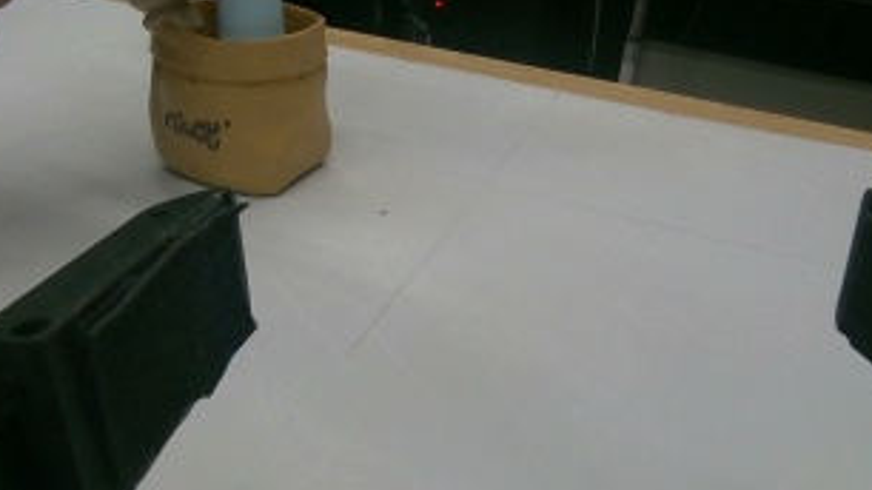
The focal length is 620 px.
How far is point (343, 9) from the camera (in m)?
1.70
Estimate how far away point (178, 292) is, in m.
0.07
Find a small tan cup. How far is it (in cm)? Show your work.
Location: (237, 115)
Opposite edges: (152, 95), (323, 95)
Size in pixels = 323 − 152 = 171 px
True size ≈ 7.6 cm
Distance from the camera = focal length × true size / size in pixels = 620 × 7.6 / 171 = 27.6 cm
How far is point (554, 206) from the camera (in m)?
0.31
